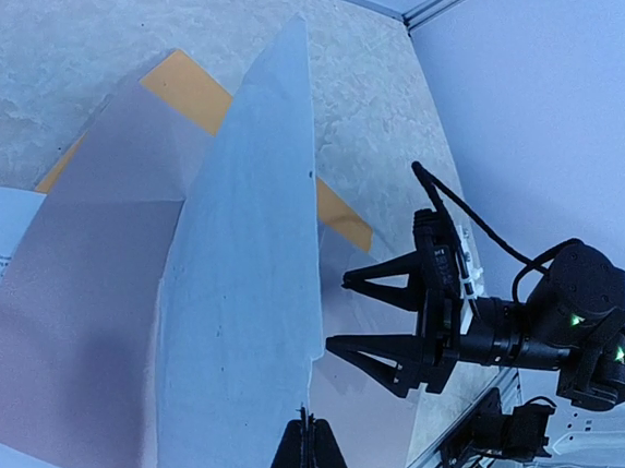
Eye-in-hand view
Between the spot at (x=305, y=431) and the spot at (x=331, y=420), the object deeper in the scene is the spot at (x=331, y=420).
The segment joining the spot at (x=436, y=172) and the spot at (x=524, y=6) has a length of 0.379m.
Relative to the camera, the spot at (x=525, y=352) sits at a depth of 0.265m.
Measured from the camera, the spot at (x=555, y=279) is 0.220m away.
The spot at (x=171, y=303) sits 0.262m from the camera.
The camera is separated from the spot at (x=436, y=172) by 0.615m.
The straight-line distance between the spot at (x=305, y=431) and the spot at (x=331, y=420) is 0.327m.
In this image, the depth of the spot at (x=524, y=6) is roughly 0.557m.
